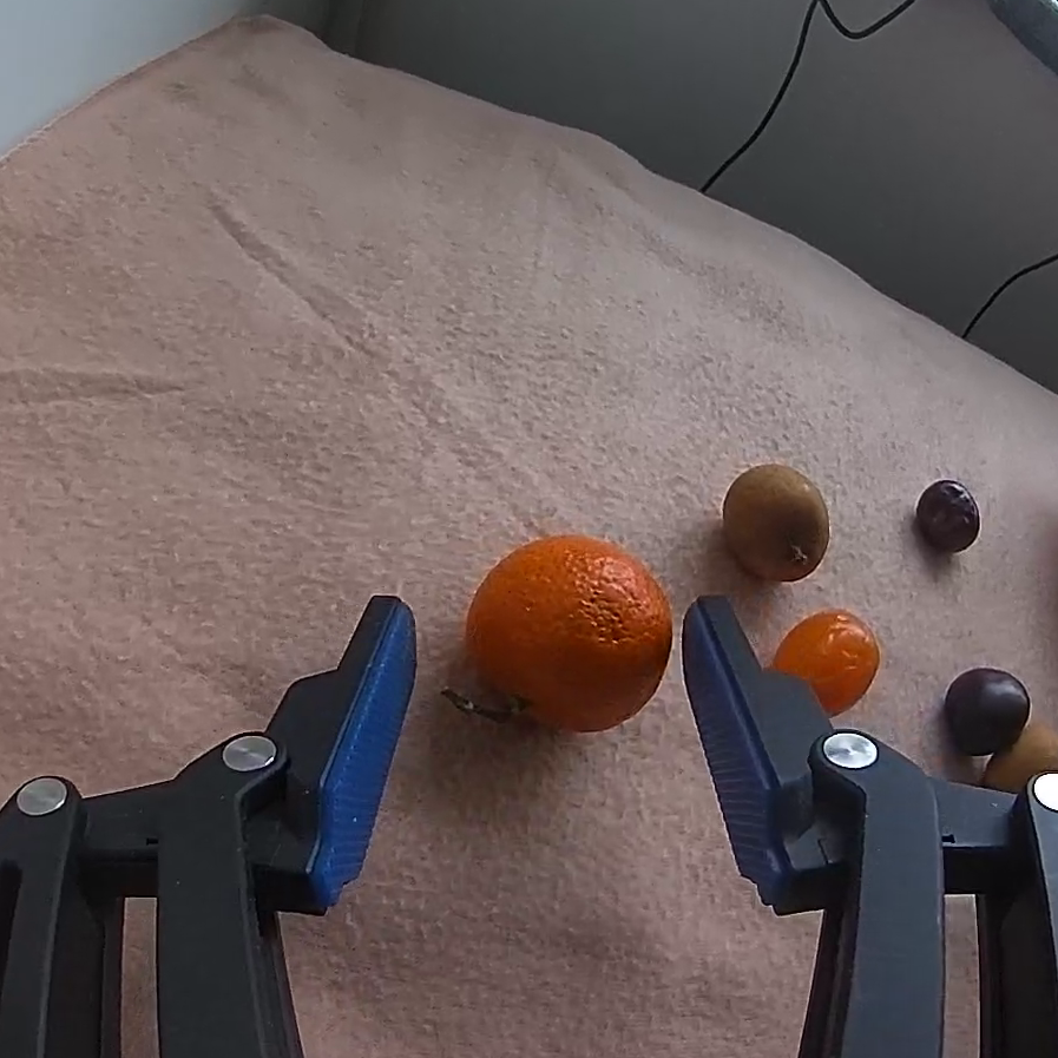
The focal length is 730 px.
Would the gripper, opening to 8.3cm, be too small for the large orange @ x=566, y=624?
Nope.

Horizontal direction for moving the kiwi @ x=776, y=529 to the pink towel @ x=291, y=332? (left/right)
left

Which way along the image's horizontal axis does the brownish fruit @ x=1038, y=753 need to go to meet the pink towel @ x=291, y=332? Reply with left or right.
left

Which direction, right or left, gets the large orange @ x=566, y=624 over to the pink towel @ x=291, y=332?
left

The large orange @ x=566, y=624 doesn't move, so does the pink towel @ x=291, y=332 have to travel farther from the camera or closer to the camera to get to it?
closer

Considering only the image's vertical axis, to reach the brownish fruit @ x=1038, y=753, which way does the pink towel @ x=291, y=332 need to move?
down

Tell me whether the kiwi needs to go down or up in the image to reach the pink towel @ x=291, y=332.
up

